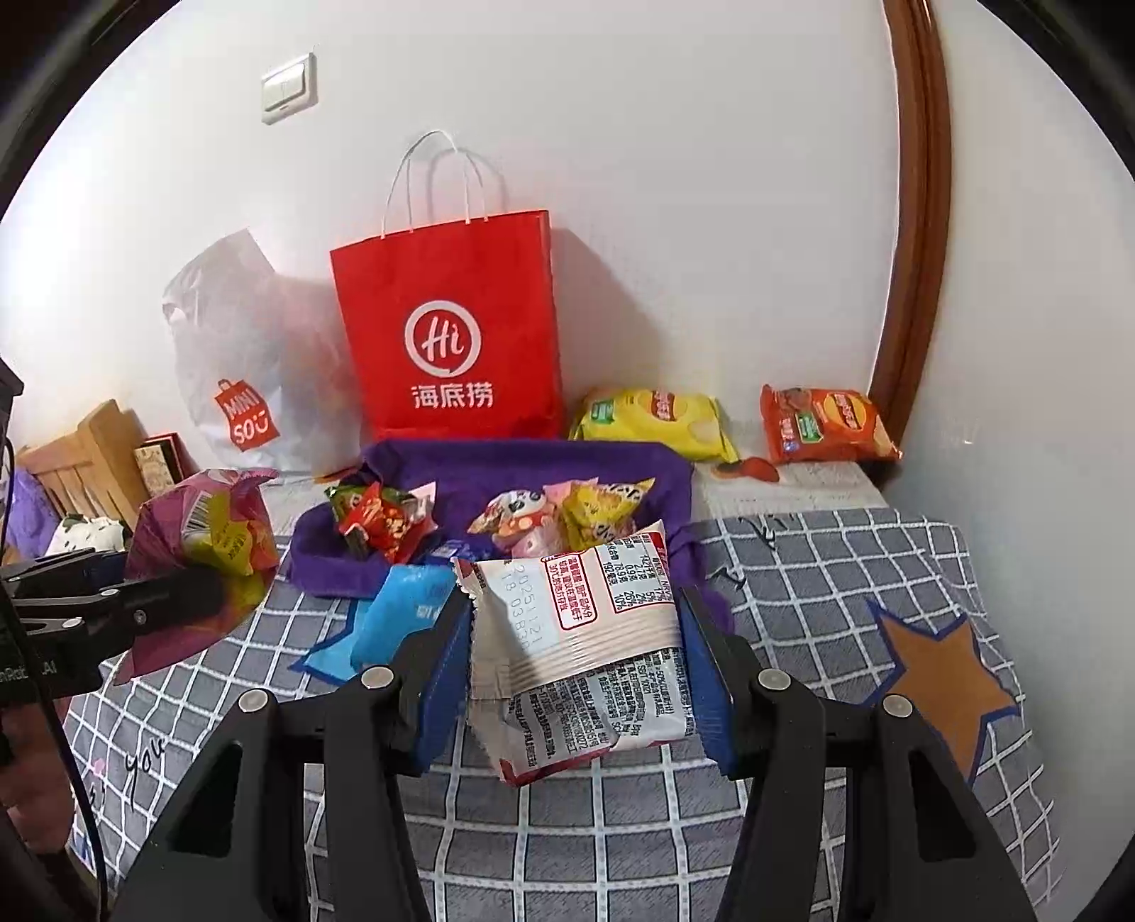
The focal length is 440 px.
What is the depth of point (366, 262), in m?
0.36
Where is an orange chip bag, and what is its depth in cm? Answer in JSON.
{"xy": [809, 424], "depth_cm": 48.1}
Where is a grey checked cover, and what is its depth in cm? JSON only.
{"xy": [628, 837], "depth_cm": 18.1}
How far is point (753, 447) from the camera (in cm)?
51.7
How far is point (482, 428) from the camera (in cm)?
47.2
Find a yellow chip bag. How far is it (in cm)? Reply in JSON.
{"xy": [679, 420], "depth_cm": 49.1}
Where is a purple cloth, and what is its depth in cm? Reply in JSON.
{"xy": [470, 471], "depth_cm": 47.4}
